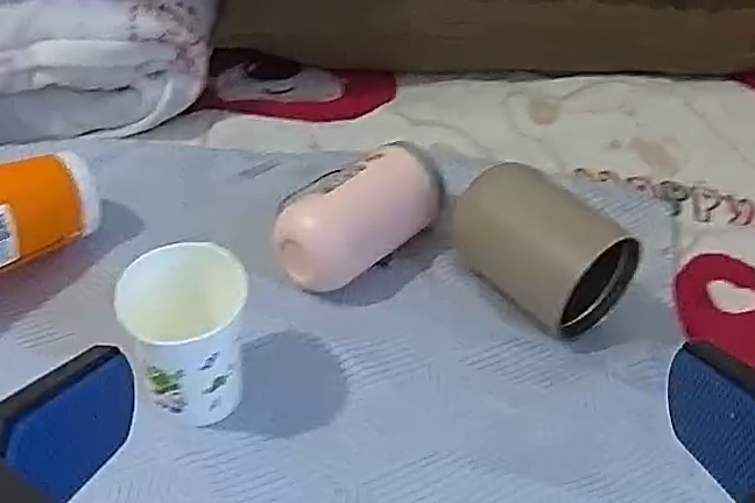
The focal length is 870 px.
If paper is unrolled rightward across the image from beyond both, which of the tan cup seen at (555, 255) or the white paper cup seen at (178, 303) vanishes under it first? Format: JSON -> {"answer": "the white paper cup"}
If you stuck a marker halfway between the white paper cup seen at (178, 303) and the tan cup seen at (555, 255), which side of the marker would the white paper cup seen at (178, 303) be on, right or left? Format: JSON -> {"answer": "left"}
